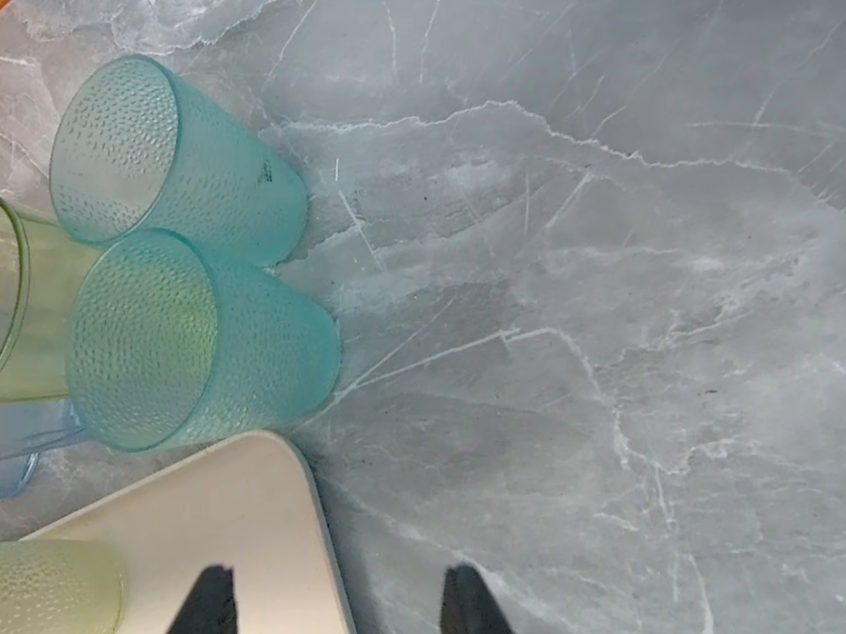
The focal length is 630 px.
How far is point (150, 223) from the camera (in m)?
0.255
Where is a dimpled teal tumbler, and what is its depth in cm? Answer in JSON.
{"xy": [154, 160], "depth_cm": 25.7}
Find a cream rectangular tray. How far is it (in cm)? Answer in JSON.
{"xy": [229, 508], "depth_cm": 33.9}
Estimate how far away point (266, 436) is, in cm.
32.7
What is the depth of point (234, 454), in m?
0.341
